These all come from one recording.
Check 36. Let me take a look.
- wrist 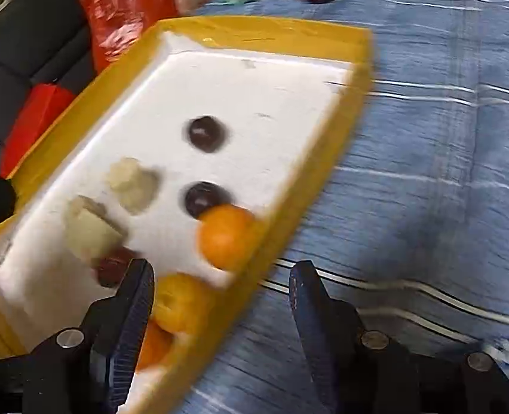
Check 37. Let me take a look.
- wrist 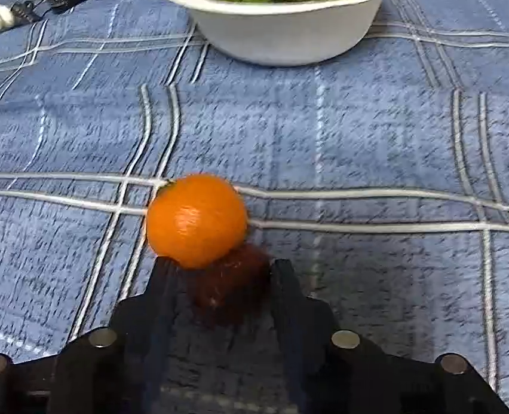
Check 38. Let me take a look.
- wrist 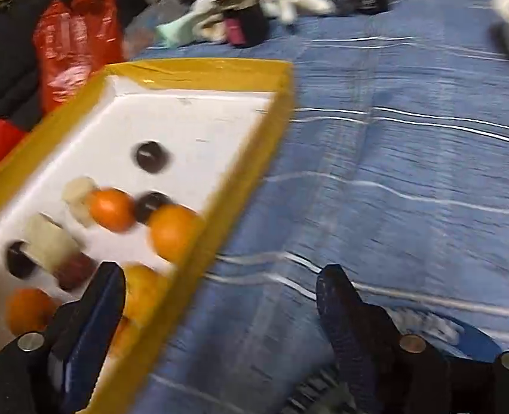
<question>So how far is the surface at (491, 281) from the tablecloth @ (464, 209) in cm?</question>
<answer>~5.2 cm</answer>
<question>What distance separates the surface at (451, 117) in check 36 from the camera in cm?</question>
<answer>~21.0 cm</answer>
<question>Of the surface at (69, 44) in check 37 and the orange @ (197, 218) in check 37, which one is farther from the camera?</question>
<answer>the surface at (69, 44) in check 37</answer>
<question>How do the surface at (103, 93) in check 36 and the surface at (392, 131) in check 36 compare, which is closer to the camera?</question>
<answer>the surface at (392, 131) in check 36</answer>
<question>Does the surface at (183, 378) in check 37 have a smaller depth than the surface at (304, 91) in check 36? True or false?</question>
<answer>true</answer>
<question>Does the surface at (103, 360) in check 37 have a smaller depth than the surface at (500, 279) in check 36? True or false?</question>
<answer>true</answer>
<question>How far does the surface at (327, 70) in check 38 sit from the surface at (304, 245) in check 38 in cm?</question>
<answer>~19.8 cm</answer>
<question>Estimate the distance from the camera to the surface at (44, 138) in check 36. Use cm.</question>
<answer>~27.9 cm</answer>
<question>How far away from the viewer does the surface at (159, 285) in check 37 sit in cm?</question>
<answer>~10.1 cm</answer>
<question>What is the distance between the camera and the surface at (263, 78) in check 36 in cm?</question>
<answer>~29.0 cm</answer>
